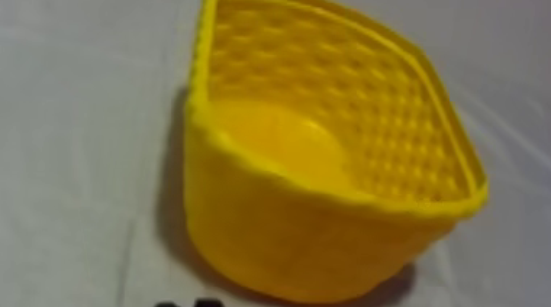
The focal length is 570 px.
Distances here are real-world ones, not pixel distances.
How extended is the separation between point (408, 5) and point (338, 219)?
1.528 feet

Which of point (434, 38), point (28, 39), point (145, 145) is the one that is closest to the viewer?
point (145, 145)

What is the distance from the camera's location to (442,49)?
693mm

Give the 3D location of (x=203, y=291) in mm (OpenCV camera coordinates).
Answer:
(-41, 80, 316)

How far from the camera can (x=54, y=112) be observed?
14.96 inches

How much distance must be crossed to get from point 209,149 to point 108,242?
103 mm

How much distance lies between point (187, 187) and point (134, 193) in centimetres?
6.4

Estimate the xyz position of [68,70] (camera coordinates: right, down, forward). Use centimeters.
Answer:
(-16.0, -6.7, 41.9)

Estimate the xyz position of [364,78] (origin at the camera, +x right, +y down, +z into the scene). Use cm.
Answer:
(7.2, -6.1, 45.2)

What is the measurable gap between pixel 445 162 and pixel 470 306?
113 millimetres

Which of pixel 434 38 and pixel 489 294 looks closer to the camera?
pixel 489 294

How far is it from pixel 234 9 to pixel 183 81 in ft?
0.280

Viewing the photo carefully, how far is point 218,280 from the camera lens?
1.071 ft

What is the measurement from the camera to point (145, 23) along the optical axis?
0.506 metres

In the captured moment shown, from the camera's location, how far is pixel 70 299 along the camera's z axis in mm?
279

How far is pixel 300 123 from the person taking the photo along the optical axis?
1.541 ft

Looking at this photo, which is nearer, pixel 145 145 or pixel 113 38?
pixel 145 145

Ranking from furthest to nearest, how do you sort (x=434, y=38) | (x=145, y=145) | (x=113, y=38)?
(x=434, y=38) → (x=113, y=38) → (x=145, y=145)

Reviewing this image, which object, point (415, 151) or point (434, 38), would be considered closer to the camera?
point (415, 151)

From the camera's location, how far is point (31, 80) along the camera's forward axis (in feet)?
1.296

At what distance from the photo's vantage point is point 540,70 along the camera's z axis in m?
0.720

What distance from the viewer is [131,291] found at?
0.298 metres

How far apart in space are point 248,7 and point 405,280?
0.742 ft
